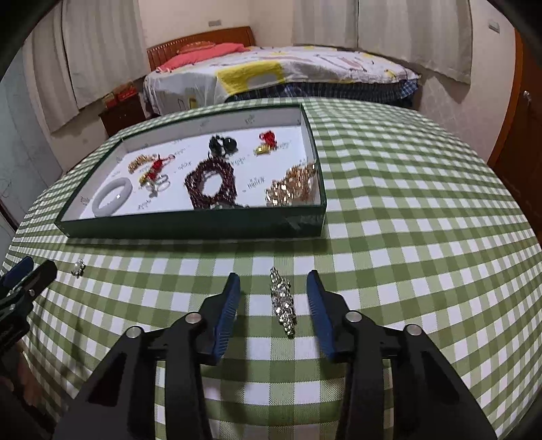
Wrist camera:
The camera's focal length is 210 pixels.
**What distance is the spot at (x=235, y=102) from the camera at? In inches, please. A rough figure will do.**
Looks like 18 inches.

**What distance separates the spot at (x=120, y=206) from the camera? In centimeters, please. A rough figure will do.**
Its depth is about 20 centimeters.

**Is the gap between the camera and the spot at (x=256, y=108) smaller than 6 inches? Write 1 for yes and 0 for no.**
0

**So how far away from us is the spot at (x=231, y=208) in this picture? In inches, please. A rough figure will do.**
About 5 inches from the camera.

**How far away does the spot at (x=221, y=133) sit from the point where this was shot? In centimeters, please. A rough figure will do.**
Close to 29 centimeters.

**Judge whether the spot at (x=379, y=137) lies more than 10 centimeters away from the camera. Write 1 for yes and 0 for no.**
1

